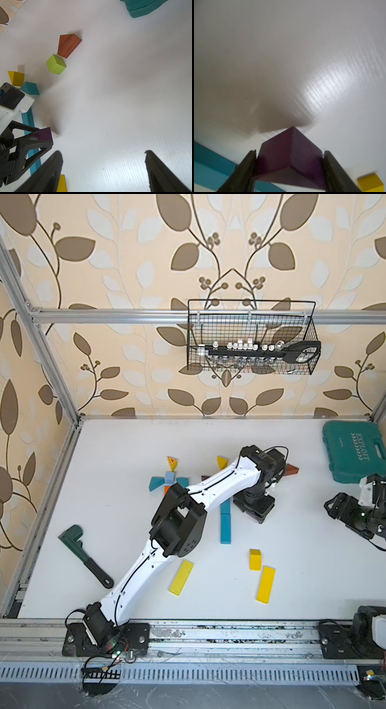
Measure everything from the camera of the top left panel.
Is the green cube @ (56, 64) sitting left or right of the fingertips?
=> left
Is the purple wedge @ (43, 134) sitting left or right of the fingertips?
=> left
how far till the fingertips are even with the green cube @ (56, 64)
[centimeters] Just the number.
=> 19.5
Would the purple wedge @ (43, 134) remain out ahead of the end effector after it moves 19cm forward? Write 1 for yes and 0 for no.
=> 0
